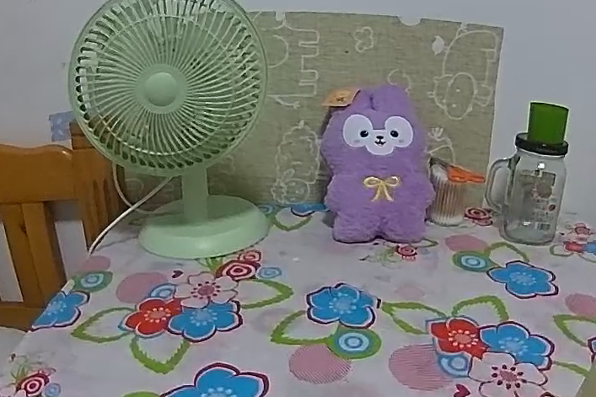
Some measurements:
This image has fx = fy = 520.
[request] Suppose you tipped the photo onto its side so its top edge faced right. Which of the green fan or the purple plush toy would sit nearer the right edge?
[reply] the green fan
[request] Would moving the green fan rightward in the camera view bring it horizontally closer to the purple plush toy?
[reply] yes
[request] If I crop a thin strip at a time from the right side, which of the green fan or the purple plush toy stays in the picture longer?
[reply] the green fan
